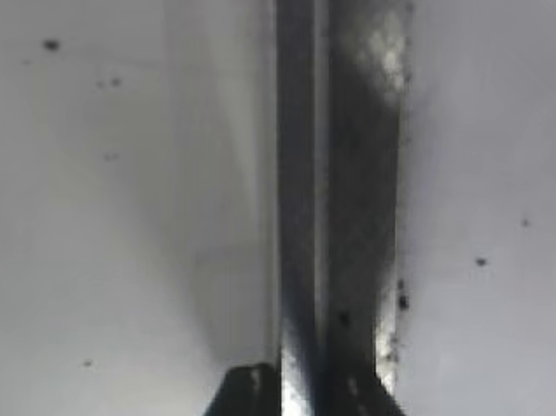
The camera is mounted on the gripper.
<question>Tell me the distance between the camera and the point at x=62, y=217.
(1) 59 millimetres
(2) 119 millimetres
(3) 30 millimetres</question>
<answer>2</answer>
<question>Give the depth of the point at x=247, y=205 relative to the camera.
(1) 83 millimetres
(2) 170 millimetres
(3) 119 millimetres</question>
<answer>3</answer>
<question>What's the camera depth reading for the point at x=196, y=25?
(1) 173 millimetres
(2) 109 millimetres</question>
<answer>2</answer>
